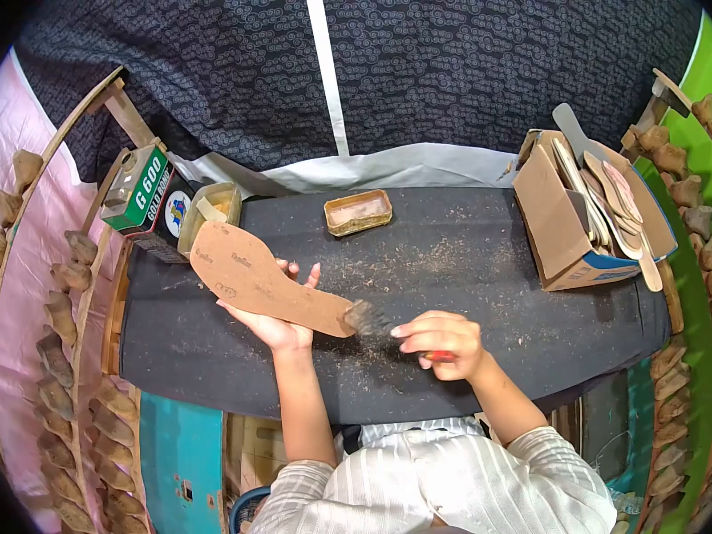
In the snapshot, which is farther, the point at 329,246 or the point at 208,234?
the point at 329,246

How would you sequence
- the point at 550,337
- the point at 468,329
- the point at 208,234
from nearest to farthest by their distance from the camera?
the point at 468,329, the point at 208,234, the point at 550,337

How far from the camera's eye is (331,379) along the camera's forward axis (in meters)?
0.438

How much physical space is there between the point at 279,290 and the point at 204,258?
105 mm

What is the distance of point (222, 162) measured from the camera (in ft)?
2.570

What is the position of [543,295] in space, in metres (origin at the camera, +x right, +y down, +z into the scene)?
(0.373, 0.056, 0.452)

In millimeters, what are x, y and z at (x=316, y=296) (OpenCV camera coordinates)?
(-49, 37, 344)

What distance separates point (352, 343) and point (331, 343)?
36 mm

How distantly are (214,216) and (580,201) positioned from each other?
0.738 m

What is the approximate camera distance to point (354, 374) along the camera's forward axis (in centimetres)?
43.9

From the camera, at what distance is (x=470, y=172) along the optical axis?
2.543 ft

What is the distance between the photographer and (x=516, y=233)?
21.20 inches

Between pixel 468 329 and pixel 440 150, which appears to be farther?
pixel 440 150

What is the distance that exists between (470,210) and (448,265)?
13.4 centimetres

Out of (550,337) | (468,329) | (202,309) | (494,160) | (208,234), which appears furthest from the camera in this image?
(494,160)

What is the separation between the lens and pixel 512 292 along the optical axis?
0.466 meters

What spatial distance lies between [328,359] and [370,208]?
1.010 ft

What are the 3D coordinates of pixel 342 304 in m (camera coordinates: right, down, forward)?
(-0.018, 0.050, 0.360)

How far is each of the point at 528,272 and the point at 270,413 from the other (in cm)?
57.6

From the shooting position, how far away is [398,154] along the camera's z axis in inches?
28.78

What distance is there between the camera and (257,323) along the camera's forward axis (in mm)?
312

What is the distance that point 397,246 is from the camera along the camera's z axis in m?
0.548

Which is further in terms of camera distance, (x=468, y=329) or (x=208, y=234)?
(x=208, y=234)
